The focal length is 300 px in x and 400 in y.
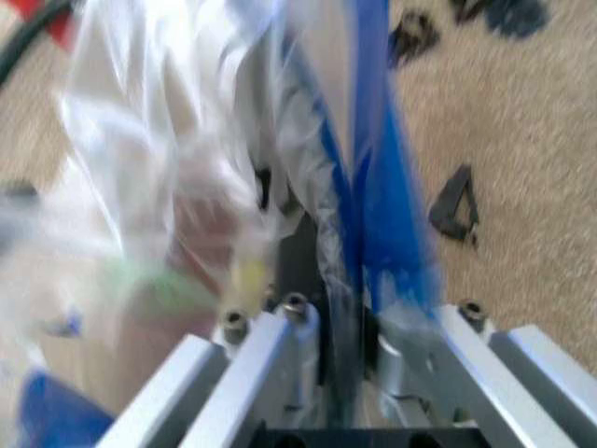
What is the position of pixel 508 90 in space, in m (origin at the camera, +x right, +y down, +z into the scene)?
(0.224, -0.106, 0.311)

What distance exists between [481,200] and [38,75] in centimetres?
116.1

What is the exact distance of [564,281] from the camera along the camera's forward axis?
25.8 centimetres

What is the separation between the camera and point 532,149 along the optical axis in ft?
0.95

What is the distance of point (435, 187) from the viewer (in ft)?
1.06

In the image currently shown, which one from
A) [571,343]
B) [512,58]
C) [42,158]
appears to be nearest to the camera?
[571,343]

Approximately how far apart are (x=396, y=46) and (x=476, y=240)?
0.20 metres

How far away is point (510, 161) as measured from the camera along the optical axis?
297 millimetres

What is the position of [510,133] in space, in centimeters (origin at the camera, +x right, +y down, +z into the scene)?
(21.9, -7.0, 30.2)

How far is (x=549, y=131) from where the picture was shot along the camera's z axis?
0.29 meters

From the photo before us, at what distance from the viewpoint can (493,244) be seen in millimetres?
288

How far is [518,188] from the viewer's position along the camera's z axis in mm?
289

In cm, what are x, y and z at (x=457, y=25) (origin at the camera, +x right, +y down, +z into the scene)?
(19.1, -17.6, 34.9)

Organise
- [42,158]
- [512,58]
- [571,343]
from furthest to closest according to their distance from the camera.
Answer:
[42,158] > [512,58] > [571,343]

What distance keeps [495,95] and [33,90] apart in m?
1.15

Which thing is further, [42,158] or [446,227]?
[42,158]

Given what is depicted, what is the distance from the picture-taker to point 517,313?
0.27 meters

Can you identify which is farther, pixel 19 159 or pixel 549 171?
pixel 19 159

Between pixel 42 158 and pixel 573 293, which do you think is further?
pixel 42 158

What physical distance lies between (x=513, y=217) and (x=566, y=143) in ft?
0.23

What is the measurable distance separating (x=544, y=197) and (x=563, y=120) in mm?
60

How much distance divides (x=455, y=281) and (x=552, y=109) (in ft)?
0.51

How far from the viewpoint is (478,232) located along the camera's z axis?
296 mm
